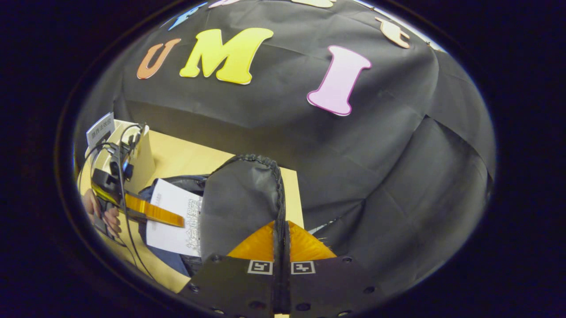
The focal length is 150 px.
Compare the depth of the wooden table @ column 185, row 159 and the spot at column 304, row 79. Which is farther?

the wooden table @ column 185, row 159

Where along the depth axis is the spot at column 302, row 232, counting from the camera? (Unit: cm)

12.0cm

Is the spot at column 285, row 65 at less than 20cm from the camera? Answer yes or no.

no

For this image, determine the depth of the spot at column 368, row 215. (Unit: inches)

25.8in

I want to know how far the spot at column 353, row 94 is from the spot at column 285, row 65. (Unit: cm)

26.8cm

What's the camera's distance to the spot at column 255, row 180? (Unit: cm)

17.0cm

